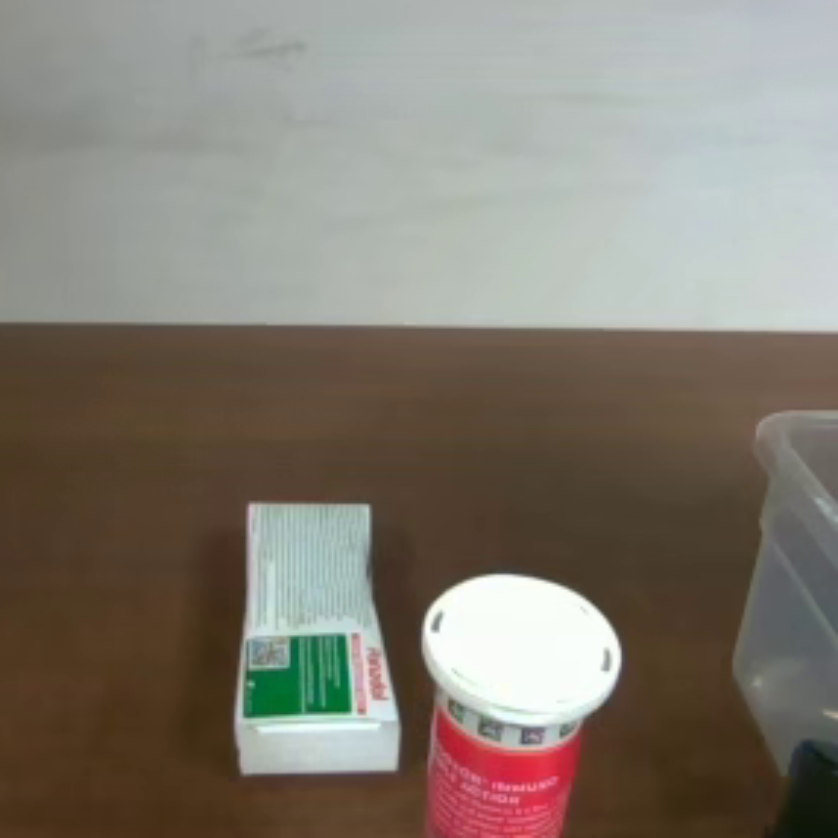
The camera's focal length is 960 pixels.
Input: How wide must the gripper open to fit around the white cap? Use a full sentence.
Output: The white cap measures 33 mm across.
